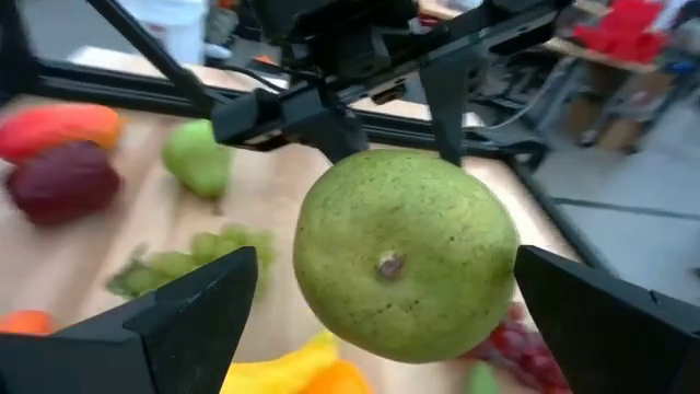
Tell me the x, y and z of the pear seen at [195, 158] as seen from the camera, in meters, with x right, y down, z forward.
(-0.162, -0.042, 0.365)

